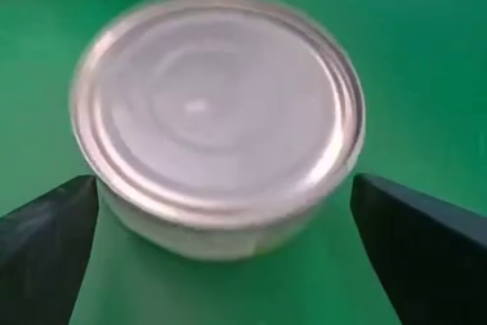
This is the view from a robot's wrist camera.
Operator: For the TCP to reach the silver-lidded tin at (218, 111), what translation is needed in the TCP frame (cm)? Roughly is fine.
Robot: left 0 centimetres, up 2 centimetres, forward 1 centimetre
